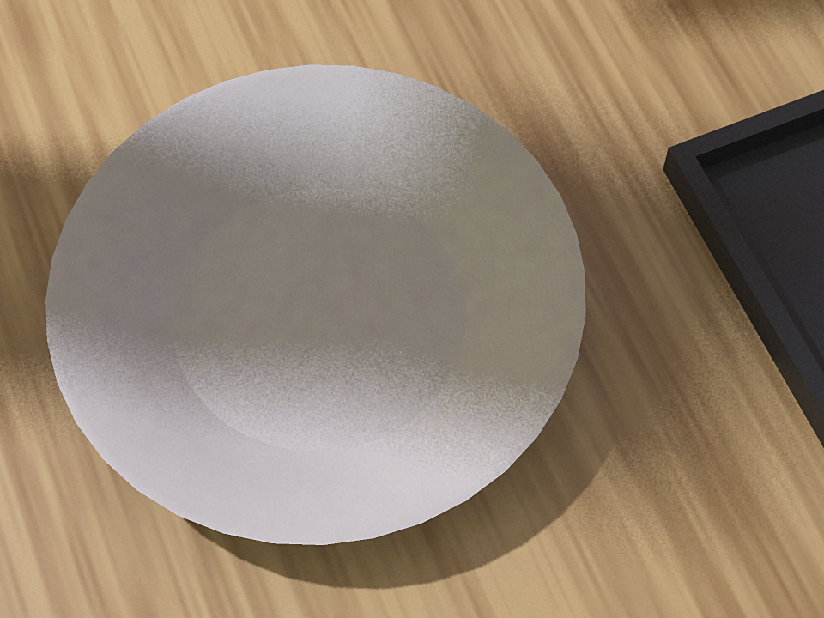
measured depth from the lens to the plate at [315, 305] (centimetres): 51.1
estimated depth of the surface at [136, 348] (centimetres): 49.9
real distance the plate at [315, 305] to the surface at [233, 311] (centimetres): 2.6
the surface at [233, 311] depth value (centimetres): 51.1
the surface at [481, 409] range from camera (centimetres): 48.6
